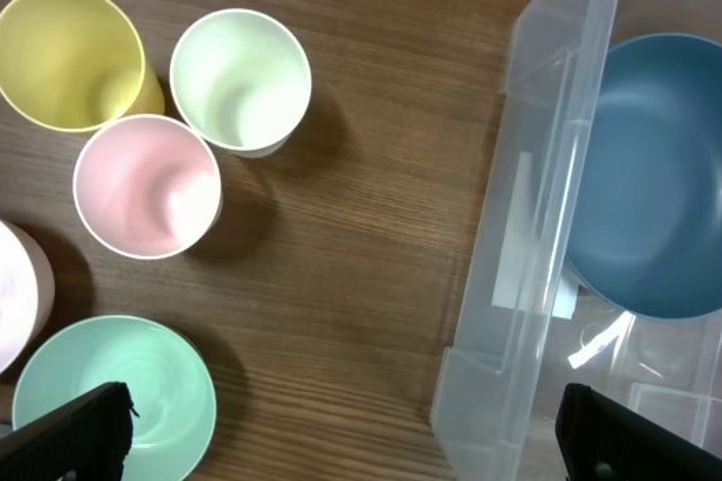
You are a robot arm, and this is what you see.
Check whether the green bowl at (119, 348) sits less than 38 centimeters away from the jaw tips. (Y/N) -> Y
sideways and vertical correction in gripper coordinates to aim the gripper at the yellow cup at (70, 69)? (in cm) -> Left by 17.6 centimeters, then up by 5.1 centimeters
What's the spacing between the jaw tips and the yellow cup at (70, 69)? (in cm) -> 29.4 centimeters
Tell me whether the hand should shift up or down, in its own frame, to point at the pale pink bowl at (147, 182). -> Down
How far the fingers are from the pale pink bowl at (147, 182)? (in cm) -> 26.6 centimeters
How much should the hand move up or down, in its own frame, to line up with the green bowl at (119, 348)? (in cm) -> Down by 13.0 centimeters
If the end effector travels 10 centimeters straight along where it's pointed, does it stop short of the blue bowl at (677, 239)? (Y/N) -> Y
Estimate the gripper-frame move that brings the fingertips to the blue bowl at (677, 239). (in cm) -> Right by 27.1 centimeters, then down by 8.0 centimeters, then forward by 25.7 centimeters
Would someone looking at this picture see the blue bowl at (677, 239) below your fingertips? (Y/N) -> N
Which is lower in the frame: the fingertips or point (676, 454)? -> Point (676, 454)
